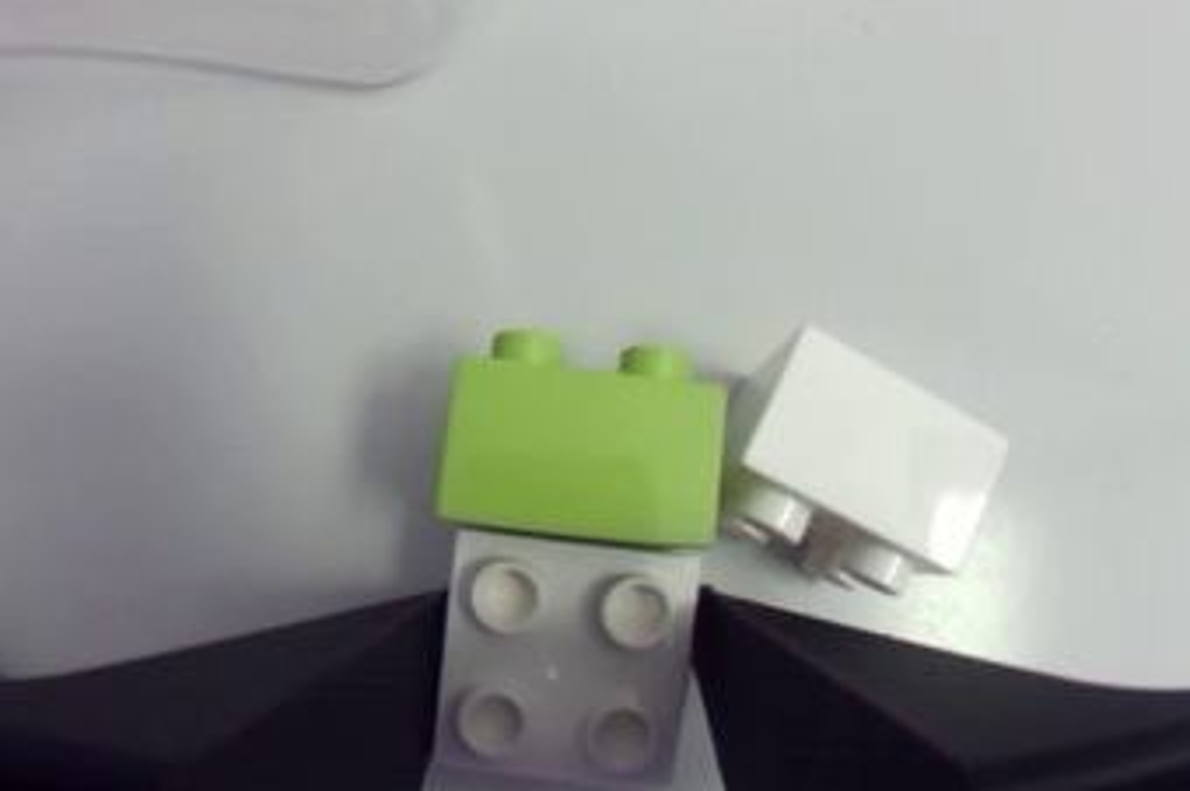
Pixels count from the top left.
Prompt: What depth does the camera see the lime brick at pixel (586,442) at, in cm?
Response: 8.9 cm.

Prompt: Width of the lime brick at pixel (586,442) please. In cm, please.
Response: 1.9 cm.

Prompt: Figure out the length of the lime brick at pixel (586,442). In cm, please.
Response: 3.1 cm.

Prompt: Work out whether the light grey brick at pixel (565,663) or the white brick at pixel (869,460) is the more distant one.
Response: The light grey brick.

